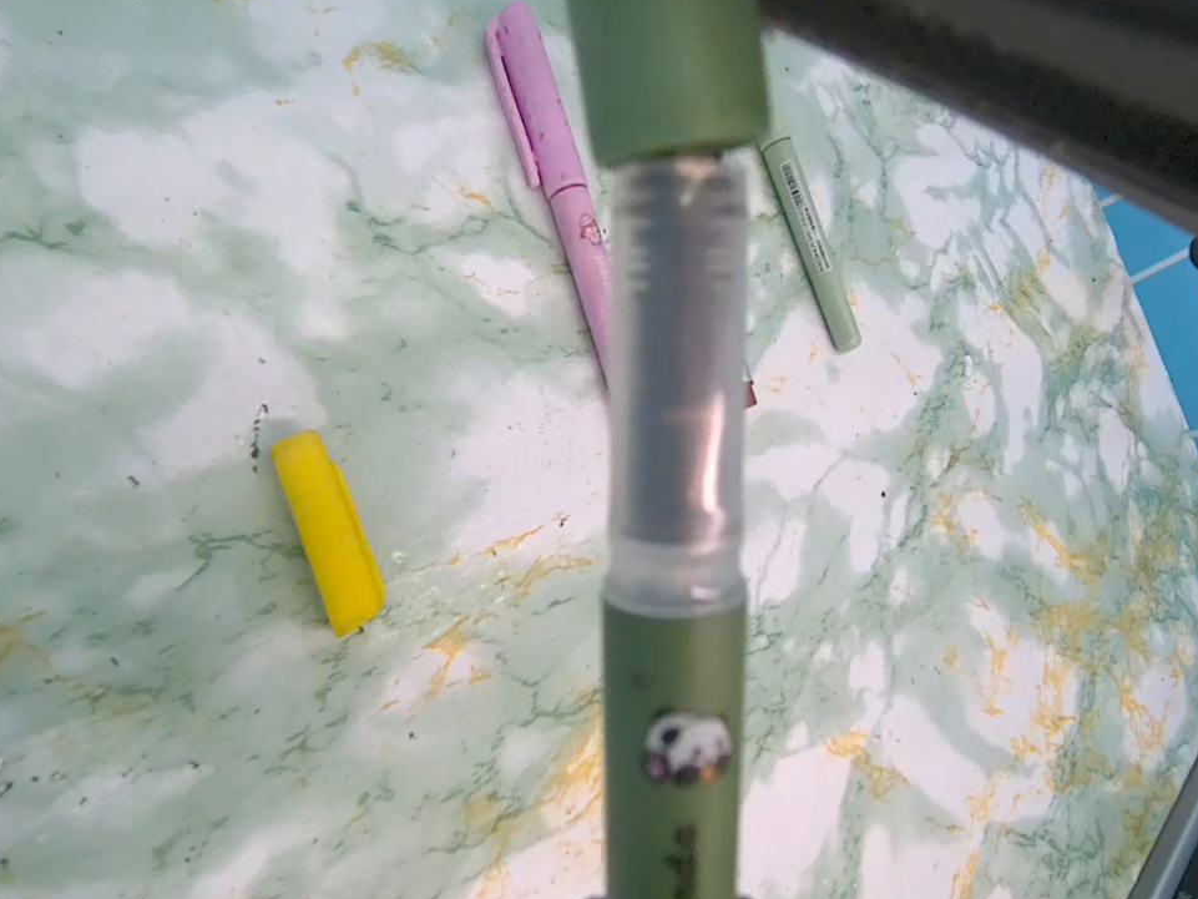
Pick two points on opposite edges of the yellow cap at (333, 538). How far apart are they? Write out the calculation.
True size ≈ 4.1 cm
Opposite edges: (296, 434), (365, 624)
Size in the image = √((365 - 296)² + (624 - 434)²) = 202 px
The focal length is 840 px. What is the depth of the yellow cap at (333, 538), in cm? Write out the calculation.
Distance from the camera = focal length · true size / size in the image = 840 · 4.1 / 202 = 17.0 cm
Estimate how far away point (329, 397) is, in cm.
19.7
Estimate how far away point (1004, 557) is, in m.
0.365
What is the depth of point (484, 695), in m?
0.203
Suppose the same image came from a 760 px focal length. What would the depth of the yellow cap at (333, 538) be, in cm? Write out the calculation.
Distance from the camera = focal length · true size / size in the image = 760 · 4.1 / 202 = 15.4 cm
